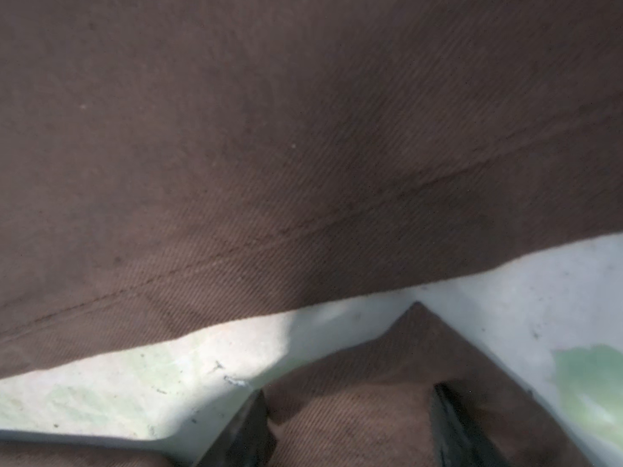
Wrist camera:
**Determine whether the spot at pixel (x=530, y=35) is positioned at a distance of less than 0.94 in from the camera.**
nope

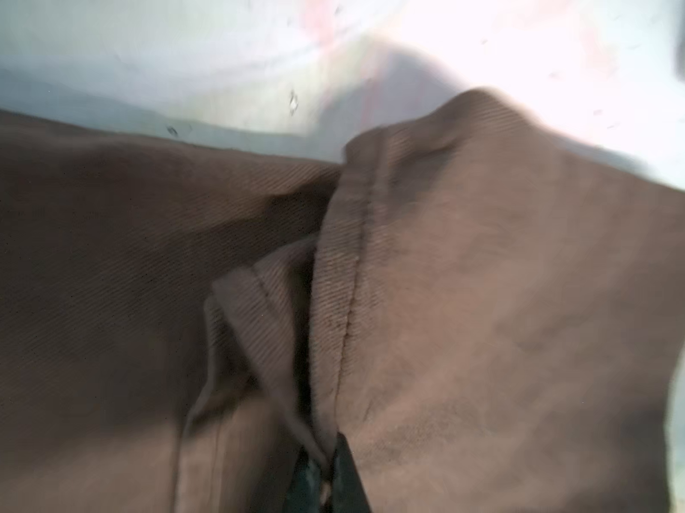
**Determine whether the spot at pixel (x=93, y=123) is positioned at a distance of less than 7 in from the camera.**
yep

